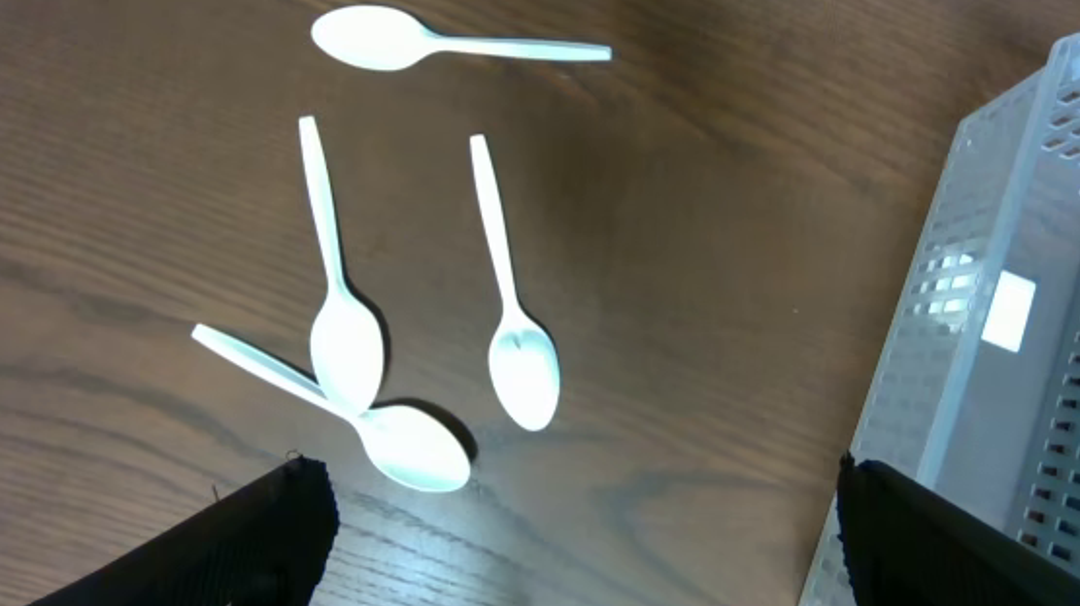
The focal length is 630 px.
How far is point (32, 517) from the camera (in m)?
0.32
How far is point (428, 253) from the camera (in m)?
0.36
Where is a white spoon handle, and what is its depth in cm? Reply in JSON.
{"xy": [309, 136], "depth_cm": 35.7}
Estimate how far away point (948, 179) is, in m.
0.38
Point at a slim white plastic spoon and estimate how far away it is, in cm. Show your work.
Location: (525, 373)
Edge pixels: (478, 137), (536, 430)
Apparent size = √((536 - 478)² + (430 - 137)²) = 299 px
Actual size ≈ 17.0 cm
Distance = focal length × actual size / apparent size = 630 × 17.0 / 299 = 35.8 cm
